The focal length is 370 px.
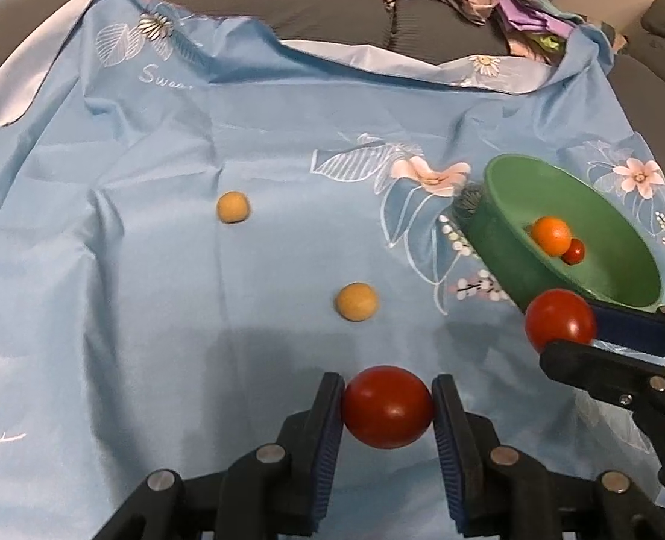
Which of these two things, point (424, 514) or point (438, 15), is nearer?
point (424, 514)

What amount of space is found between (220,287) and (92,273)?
0.299ft

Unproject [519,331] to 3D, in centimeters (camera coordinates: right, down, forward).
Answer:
(12.7, 4.2, 22.8)

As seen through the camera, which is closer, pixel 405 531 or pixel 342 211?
pixel 405 531

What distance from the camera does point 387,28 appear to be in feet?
1.79

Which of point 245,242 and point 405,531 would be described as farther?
point 245,242

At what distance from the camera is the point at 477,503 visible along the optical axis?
0.194ft

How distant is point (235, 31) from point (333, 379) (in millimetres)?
495

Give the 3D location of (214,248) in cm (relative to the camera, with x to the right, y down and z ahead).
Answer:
(-8.9, -1.7, 26.9)

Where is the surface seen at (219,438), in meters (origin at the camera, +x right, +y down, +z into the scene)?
(-0.064, 0.089, 0.179)

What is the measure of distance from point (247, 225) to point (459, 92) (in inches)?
20.01

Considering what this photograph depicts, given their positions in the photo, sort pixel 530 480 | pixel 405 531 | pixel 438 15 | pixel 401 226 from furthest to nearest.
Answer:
1. pixel 438 15
2. pixel 401 226
3. pixel 405 531
4. pixel 530 480

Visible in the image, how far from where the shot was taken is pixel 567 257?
0.34 metres

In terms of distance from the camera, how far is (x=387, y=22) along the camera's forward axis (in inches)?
21.26

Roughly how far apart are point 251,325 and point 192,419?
0.236 ft

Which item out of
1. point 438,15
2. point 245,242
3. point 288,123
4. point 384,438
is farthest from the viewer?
point 438,15

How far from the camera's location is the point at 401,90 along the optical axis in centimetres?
56.9

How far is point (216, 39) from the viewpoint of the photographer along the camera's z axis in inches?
16.30

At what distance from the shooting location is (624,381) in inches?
3.55

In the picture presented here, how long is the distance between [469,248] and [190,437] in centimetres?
23.6

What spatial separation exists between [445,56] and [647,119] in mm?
507

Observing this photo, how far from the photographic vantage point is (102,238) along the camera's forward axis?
0.760 feet

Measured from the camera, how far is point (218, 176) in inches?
11.34
